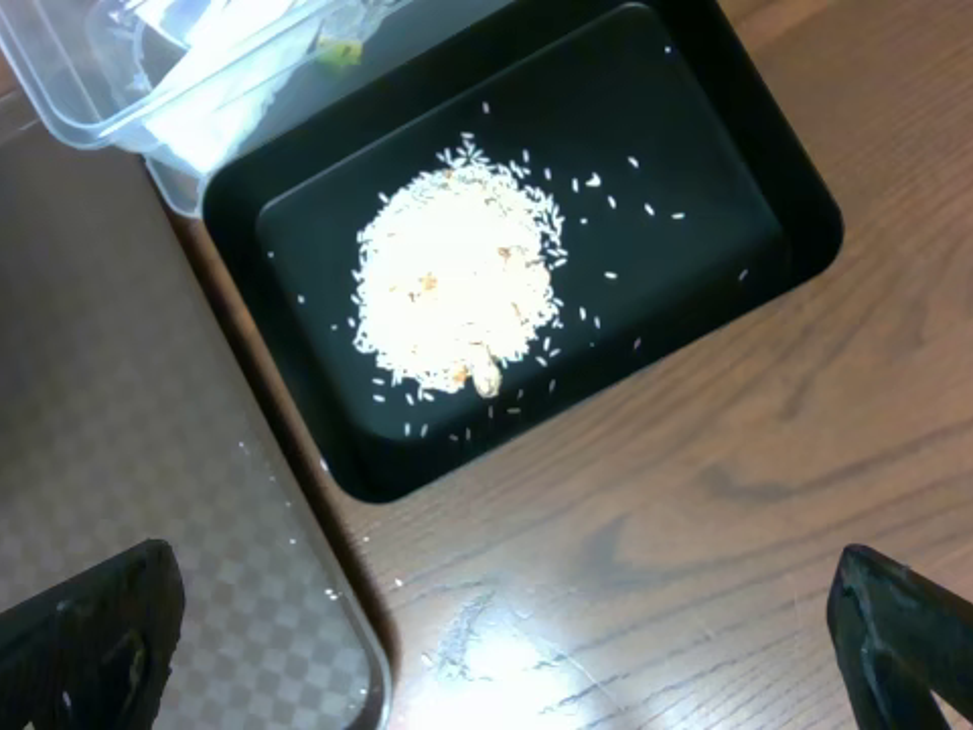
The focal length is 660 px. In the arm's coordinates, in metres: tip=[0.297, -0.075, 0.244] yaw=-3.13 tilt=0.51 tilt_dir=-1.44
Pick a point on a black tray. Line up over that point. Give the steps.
Black tray: pixel (613, 80)
Where the gripper would land: (531, 465)
Gap right in the picture ≈ 0.043 m
Gap up in the picture ≈ 0.206 m
Picture right, in the arm's axes = (cos(yaw), sin(yaw)) = (cos(-3.13), sin(-3.13)) = (-1.000, -0.012)
Picture up, in the arm's axes = (-sin(yaw), cos(yaw)) = (0.012, -1.000)
Move = gap right × picture right + gap up × picture up = 0.043 × (-1.000, -0.012) + 0.206 × (0.012, -1.000) = (-0.041, -0.207) m
New position = tip + move = (0.297, -0.075) + (-0.041, -0.207) = (0.256, -0.282) m
Distance to move = √((-0.041)² + (-0.207)²) = 0.211 m
Lined up before moving (within 0.02 m)? 0.211 ≥ 0.02, so no
